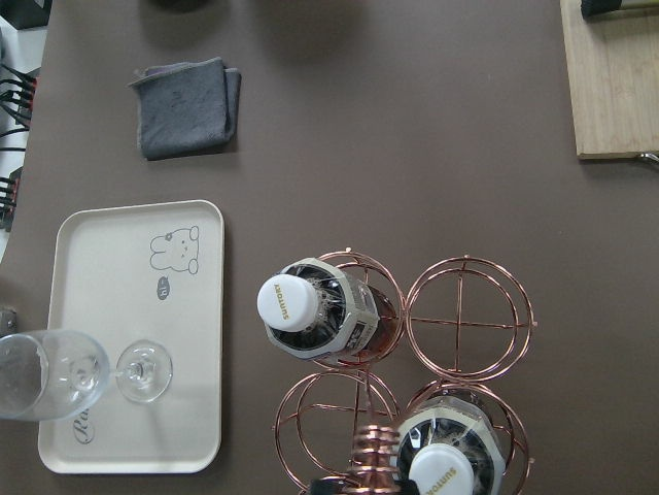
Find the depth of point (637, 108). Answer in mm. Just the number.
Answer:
518
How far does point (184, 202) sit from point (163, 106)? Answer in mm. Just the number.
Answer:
139
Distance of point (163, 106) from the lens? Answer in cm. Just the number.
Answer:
62.5
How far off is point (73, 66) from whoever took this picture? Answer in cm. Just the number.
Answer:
67.7
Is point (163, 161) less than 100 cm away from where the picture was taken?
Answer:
Yep.
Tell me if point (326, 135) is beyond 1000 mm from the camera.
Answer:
Nope.
